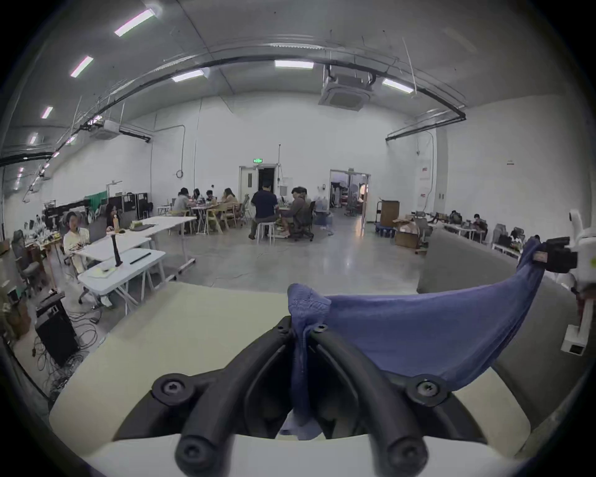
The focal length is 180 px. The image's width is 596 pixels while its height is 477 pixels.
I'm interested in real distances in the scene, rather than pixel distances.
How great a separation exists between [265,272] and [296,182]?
485.7cm

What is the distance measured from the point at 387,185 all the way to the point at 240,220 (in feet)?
20.097

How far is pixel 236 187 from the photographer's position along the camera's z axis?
20.973 feet

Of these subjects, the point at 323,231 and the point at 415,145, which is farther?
the point at 415,145

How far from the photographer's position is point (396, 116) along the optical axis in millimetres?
5869

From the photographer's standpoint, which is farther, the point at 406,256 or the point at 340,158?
the point at 340,158

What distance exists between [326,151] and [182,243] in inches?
235.59

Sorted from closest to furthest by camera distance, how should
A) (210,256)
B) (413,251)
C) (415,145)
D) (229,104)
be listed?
(210,256)
(413,251)
(229,104)
(415,145)

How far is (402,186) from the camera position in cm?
681.5

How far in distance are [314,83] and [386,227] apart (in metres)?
5.681

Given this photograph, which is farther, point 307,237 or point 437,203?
point 437,203

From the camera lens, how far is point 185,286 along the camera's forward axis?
3.604 ft

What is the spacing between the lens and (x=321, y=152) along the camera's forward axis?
6.284 metres

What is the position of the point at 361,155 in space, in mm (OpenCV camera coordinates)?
(2548, -3379, 6392)

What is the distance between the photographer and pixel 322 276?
8.191 ft

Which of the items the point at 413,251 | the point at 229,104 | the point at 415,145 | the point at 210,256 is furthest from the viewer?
the point at 415,145

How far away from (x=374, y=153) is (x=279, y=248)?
19.352 ft

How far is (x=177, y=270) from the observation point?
2195 mm

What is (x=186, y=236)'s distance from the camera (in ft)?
13.349

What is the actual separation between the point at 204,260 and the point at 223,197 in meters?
3.044

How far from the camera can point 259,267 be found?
265.3 cm

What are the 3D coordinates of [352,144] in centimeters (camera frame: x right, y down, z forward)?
(215.8, -380.2, 624.7)

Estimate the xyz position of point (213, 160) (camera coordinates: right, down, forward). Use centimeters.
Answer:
(-331.5, -309.1, 599.0)
